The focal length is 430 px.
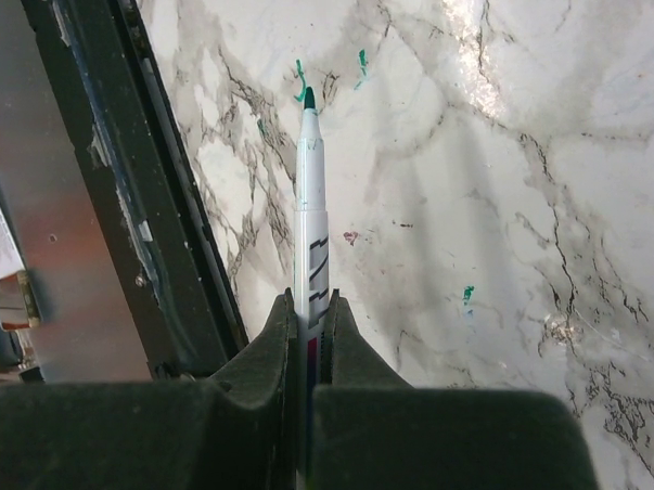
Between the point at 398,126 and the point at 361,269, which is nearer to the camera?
the point at 398,126

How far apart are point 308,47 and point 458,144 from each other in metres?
0.085

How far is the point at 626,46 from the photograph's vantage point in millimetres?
121

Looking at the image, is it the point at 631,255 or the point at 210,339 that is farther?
the point at 210,339

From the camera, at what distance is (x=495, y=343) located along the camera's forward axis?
0.550 feet

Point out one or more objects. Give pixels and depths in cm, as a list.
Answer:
- pen (310,205): 12.0 cm

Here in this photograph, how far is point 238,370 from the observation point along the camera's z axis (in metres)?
0.083

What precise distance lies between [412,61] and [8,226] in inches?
24.12

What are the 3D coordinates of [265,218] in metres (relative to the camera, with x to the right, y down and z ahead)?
(-0.034, -0.015, 0.239)

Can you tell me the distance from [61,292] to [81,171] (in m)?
0.193

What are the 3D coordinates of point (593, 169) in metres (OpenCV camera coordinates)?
(0.085, -0.024, 0.133)

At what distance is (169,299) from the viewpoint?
334 millimetres

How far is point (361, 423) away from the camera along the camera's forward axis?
33 millimetres

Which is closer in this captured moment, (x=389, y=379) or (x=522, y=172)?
(x=389, y=379)

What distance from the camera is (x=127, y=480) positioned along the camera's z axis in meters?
0.030

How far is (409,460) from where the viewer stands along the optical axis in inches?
1.22

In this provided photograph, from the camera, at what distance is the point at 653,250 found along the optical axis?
0.417 feet

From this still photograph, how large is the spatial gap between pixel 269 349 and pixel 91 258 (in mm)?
381
